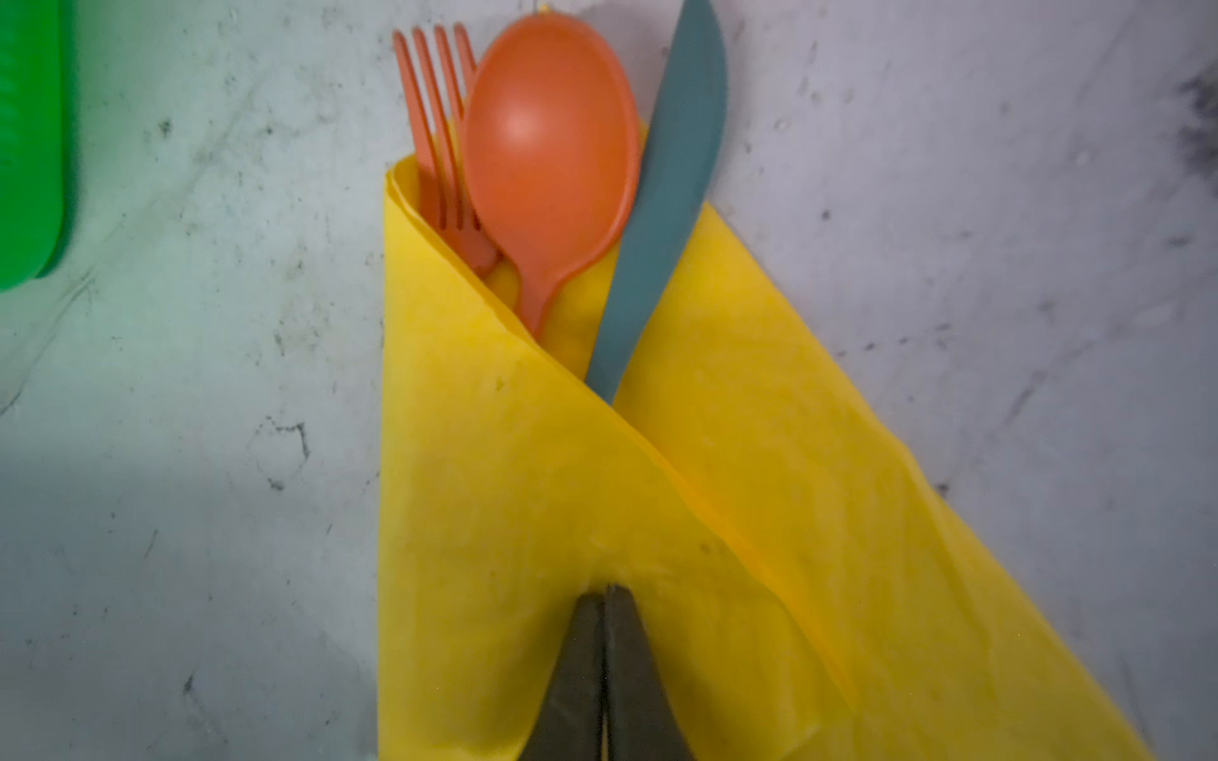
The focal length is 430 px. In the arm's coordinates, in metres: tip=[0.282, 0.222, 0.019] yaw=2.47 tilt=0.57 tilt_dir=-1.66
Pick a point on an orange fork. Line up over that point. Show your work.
Orange fork: pixel (446, 207)
Going straight down, the gripper lands at: (604, 602)
Error right in the image: about -0.036 m
Error up in the image: about 0.086 m
Image right, in the arm's axes = (cos(yaw), sin(yaw)) = (cos(2.47), sin(2.47)) = (-0.783, 0.622)
Image up, in the arm's axes = (-sin(yaw), cos(yaw)) = (-0.622, -0.783)
Move = error right * image right + error up * image up = -0.036 * (-0.783, 0.622) + 0.086 * (-0.622, -0.783) = (-0.025, -0.090) m
New position = tip + move = (0.282, 0.222) + (-0.025, -0.090) = (0.257, 0.132) m
Distance to move = sqrt((-0.025)^2 + (-0.090)^2) = 0.093 m
Already lined up (within 0.02 m)? 0.093 >= 0.02, so no
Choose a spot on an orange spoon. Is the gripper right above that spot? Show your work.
Orange spoon: pixel (552, 115)
Going straight down, the gripper lands at: (604, 602)
Error right in the image: about -0.005 m
Error up in the image: about 0.098 m
Image right, in the arm's axes = (cos(yaw), sin(yaw)) = (cos(2.47), sin(2.47)) = (-0.783, 0.622)
Image up, in the arm's axes = (-sin(yaw), cos(yaw)) = (-0.622, -0.783)
Move = error right * image right + error up * image up = -0.005 * (-0.783, 0.622) + 0.098 * (-0.622, -0.783) = (-0.057, -0.080) m
New position = tip + move = (0.282, 0.222) + (-0.057, -0.080) = (0.225, 0.142) m
Distance to move = sqrt((-0.057)^2 + (-0.080)^2) = 0.098 m
Lined up (within 0.02 m)? 0.098 >= 0.02, so no
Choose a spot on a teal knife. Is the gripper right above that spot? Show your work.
Teal knife: pixel (691, 101)
Going straight down, the gripper lands at: (604, 602)
Error right in the image: about 0.022 m
Error up in the image: about 0.098 m
Image right, in the arm's axes = (cos(yaw), sin(yaw)) = (cos(2.47), sin(2.47)) = (-0.783, 0.622)
Image up, in the arm's axes = (-sin(yaw), cos(yaw)) = (-0.622, -0.783)
Move = error right * image right + error up * image up = 0.022 * (-0.783, 0.622) + 0.098 * (-0.622, -0.783) = (-0.078, -0.063) m
New position = tip + move = (0.282, 0.222) + (-0.078, -0.063) = (0.204, 0.159) m
Distance to move = sqrt((-0.078)^2 + (-0.063)^2) = 0.100 m
Lined up (within 0.02 m)? 0.100 >= 0.02, so no
